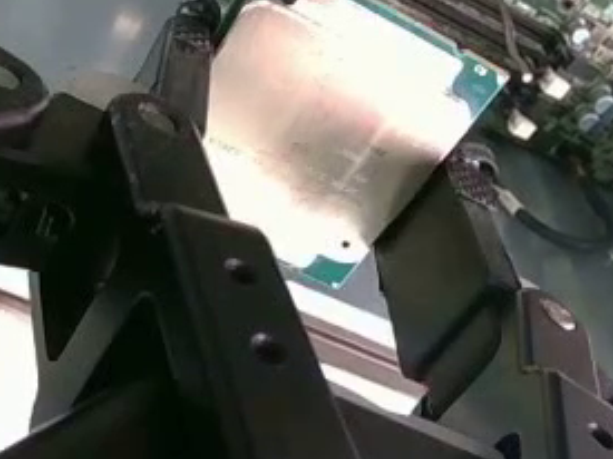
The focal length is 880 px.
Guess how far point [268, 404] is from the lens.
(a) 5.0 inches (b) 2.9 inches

(b) 2.9 inches

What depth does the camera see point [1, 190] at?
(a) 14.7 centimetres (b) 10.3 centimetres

(b) 10.3 centimetres

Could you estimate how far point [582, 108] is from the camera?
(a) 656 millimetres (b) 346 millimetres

(b) 346 millimetres

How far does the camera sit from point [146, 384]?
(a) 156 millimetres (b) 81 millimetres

(b) 81 millimetres

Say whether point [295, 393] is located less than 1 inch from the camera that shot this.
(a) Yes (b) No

(b) No

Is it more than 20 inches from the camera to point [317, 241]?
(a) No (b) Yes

(a) No

